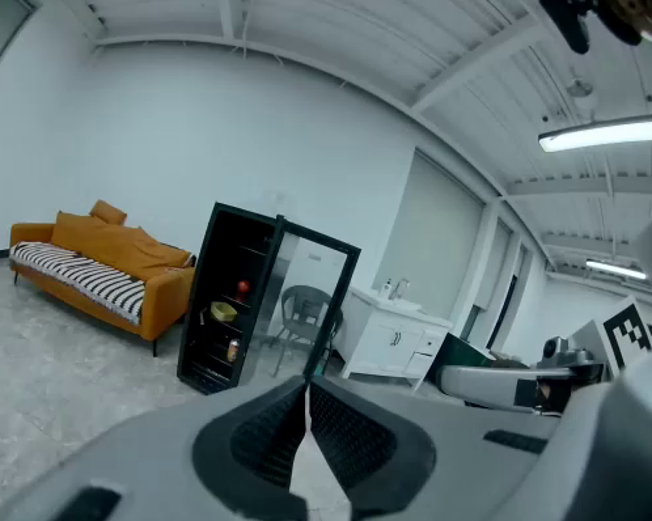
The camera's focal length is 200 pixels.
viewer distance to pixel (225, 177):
1.43 m
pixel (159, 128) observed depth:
1.23 m
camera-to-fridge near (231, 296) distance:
1.11 m
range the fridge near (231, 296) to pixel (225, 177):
0.99 m
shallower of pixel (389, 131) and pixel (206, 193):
Pixel (206, 193)
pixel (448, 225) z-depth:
2.29 m
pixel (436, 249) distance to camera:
2.25 m
